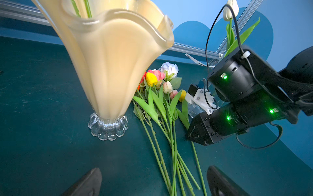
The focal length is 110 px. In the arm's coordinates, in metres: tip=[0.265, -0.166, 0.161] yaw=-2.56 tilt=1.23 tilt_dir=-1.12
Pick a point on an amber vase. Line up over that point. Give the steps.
Amber vase: at (114, 67)
Spot straight below the gripper: (127, 190)
Error right in the picture ≈ -0.053 m
Error up in the picture ≈ 0.078 m
Picture right, in the arm's axes = (cos(yaw), sin(yaw)) = (cos(-2.56), sin(-2.56)) = (-0.836, -0.549)
Picture up, in the arm's axes = (-sin(yaw), cos(yaw)) = (0.549, -0.836)
Move = error right · picture right + error up · picture up = -0.053 · (-0.836, -0.549) + 0.078 · (0.549, -0.836) = (0.087, -0.036) m
New position = tip + move = (0.265, -0.166) + (0.087, -0.036) = (0.352, -0.202) m
Length of the move = √(0.087² + (-0.036)²) = 0.094 m
Already lined up (within 0.02 m)? 0.094 ≥ 0.02, so no
